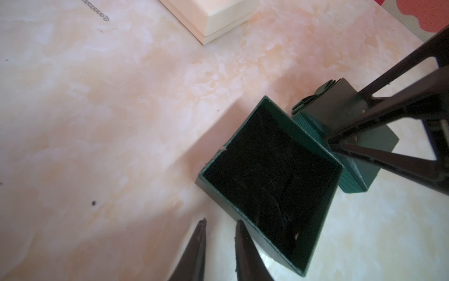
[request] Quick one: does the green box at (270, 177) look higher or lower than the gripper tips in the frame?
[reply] The green box at (270, 177) is higher in the frame.
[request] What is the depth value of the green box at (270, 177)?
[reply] The depth is 124 mm.
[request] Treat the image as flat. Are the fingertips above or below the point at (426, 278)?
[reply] The fingertips appear above the point at (426, 278) in the image.
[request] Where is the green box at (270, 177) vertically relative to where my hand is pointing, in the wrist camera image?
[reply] Shift 6 mm up to line up.
